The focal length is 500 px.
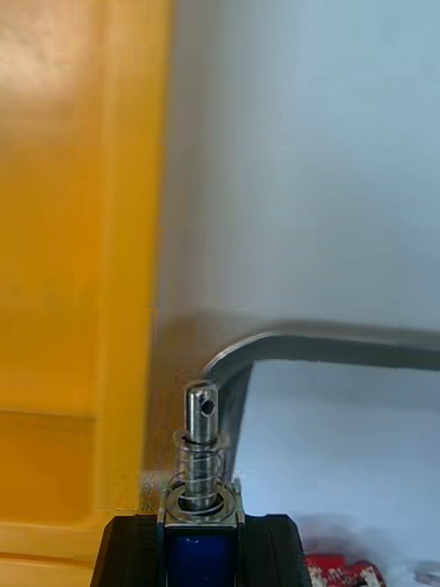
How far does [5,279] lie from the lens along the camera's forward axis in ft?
0.709

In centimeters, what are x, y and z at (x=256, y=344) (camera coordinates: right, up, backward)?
(1.5, -2.1, -20.4)

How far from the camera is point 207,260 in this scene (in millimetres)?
221

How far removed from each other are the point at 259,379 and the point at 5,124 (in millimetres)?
156

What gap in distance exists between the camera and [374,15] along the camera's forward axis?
0.195 metres

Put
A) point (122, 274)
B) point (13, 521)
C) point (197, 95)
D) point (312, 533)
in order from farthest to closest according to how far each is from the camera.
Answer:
point (312, 533), point (197, 95), point (13, 521), point (122, 274)

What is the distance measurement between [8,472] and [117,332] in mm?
93

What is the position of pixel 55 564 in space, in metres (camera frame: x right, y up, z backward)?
(-0.063, -0.103, -0.185)

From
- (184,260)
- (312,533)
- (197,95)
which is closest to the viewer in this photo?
(197,95)

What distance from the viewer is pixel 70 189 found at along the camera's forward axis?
206 millimetres

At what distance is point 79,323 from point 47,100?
95 mm

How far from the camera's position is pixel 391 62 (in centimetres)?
20.1

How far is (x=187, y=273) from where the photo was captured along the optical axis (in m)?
0.222

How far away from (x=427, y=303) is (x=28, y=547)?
197 millimetres

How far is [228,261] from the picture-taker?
221 mm

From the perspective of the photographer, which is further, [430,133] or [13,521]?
[430,133]

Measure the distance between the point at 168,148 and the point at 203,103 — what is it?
0.023 m

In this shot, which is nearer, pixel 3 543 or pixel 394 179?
pixel 3 543

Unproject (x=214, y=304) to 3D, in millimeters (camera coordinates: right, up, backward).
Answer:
(-2, -5, -227)

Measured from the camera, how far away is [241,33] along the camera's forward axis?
0.194 metres

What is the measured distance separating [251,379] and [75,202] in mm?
113

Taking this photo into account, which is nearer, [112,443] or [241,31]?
[112,443]

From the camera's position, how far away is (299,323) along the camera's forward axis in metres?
0.232
